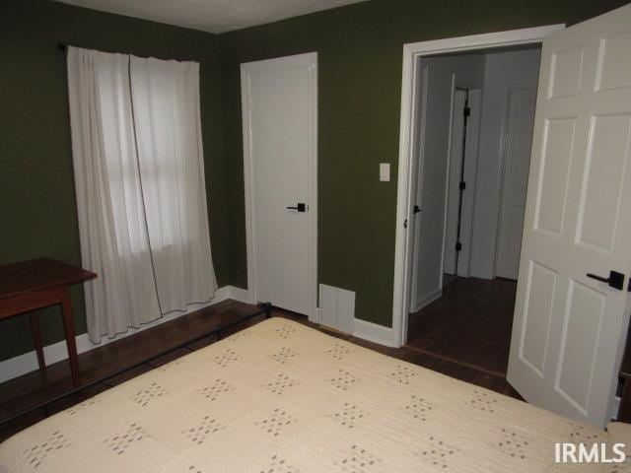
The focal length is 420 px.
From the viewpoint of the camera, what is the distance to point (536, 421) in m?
1.53

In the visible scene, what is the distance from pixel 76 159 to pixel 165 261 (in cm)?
107

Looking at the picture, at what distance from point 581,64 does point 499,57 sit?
2808 millimetres

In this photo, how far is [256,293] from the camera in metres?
4.18

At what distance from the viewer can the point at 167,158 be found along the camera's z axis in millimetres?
3527

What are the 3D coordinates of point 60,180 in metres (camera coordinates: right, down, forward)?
(-1.78, -0.39, 2.97)

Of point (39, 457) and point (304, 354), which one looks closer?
point (39, 457)

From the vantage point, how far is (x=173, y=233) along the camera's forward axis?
365cm

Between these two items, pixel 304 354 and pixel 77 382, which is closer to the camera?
pixel 304 354

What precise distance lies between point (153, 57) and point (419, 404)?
3183 millimetres

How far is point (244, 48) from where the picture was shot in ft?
12.4

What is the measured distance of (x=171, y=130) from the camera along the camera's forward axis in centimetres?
352

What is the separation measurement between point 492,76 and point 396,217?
2.61 meters

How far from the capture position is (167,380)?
179 centimetres

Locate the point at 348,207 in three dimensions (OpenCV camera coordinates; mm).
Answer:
(264, -233, 3396)

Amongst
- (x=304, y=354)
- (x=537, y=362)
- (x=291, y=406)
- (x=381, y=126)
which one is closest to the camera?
(x=291, y=406)

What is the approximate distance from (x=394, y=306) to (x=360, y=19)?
7.03 feet

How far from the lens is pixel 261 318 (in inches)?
152

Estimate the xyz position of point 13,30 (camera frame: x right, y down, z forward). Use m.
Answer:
(-1.88, -1.29, 2.65)

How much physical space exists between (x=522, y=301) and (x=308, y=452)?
71.6 inches

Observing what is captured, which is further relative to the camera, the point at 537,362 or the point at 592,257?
the point at 537,362

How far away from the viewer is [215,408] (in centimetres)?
161

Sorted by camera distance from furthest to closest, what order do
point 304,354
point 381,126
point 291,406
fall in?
point 381,126 > point 304,354 > point 291,406
